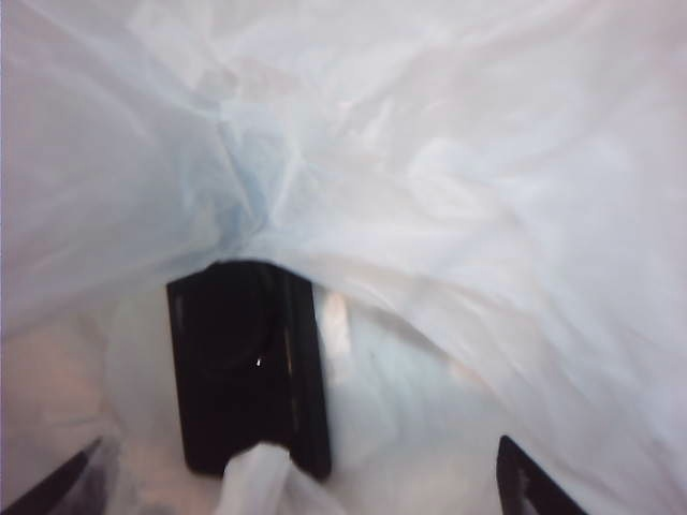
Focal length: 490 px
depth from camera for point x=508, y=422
The depth is 6.2 inches.

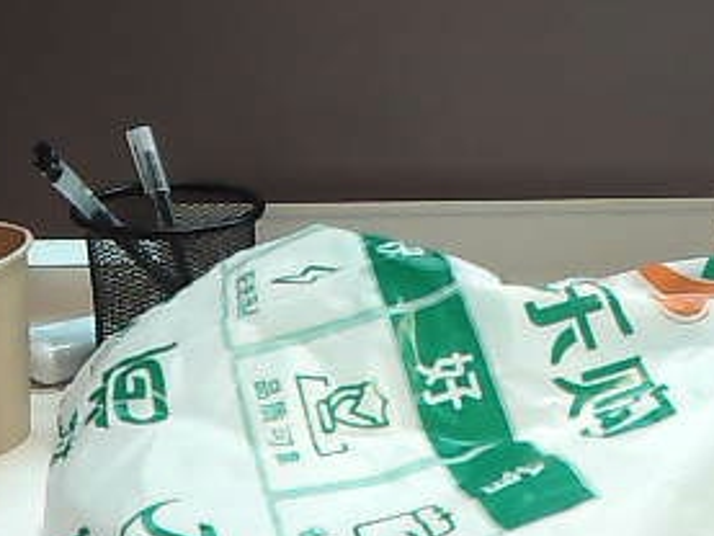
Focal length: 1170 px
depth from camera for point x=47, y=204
The depth is 30.3 inches.

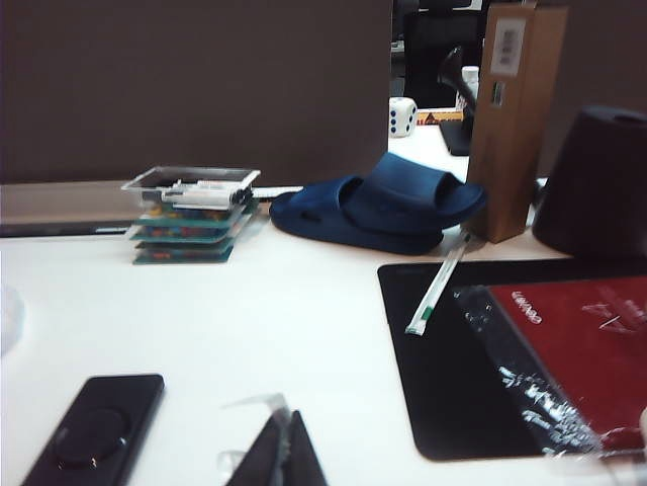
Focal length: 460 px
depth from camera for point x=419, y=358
The depth is 16.9 inches.

